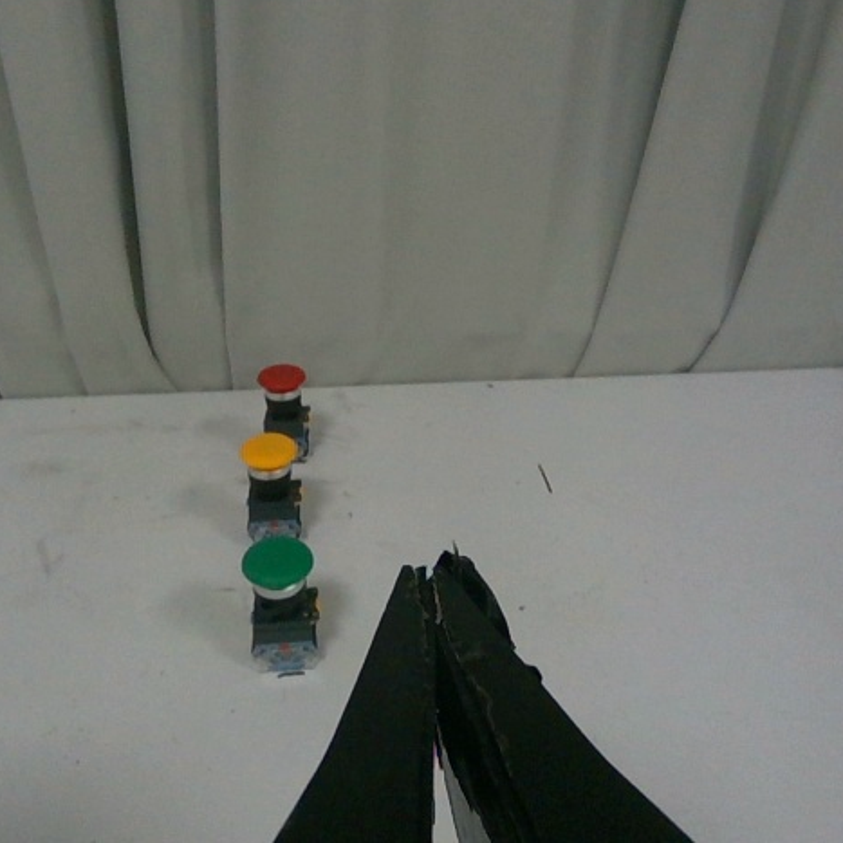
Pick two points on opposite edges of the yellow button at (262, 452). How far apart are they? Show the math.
True size ~ 3.7 cm
Edges: (240, 452), (296, 452)
Apparent size = 296 - 240 = 56 px
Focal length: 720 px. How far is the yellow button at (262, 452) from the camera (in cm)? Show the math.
Distance from the camera = focal length * true size / apparent size = 720 * 3.7 / 56 = 47.6 cm
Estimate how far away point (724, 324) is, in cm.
66.3
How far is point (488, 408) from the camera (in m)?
0.664
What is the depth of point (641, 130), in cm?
56.6
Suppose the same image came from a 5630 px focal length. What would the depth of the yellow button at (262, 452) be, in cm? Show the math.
Distance from the camera = focal length * true size / apparent size = 5630 * 3.7 / 56 = 372.0 cm
